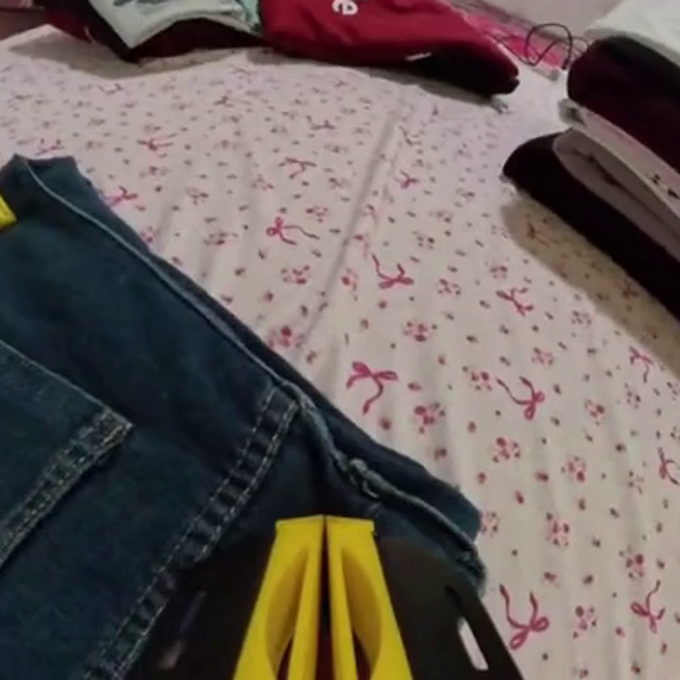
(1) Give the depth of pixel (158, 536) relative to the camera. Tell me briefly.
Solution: 149mm or so.
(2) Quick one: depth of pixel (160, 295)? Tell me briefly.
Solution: Depth: 206mm.
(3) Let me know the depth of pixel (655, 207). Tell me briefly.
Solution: 387mm.
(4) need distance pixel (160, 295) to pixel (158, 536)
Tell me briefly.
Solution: I get 105mm.
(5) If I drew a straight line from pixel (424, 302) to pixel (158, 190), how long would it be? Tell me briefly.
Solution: 203mm
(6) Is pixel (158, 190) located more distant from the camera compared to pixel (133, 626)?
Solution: yes
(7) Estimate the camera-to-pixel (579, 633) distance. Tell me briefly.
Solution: About 193mm.
